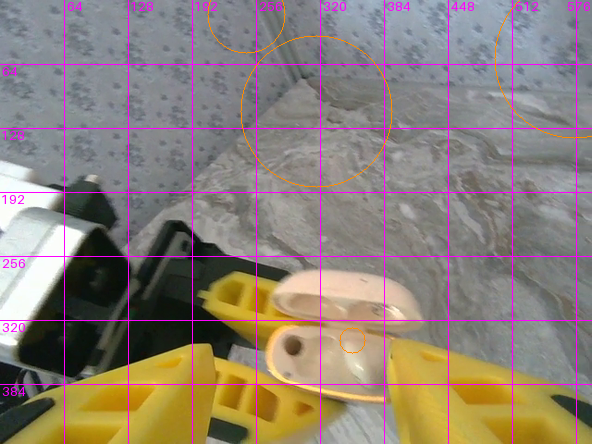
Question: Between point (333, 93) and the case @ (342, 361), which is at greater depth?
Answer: point (333, 93)

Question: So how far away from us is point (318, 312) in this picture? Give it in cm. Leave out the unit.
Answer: 13.2

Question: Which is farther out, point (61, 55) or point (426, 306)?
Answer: point (61, 55)

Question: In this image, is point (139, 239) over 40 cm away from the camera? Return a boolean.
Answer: True

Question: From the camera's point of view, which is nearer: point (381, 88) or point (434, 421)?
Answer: point (434, 421)

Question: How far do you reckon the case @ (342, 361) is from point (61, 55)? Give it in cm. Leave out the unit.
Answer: 66.9

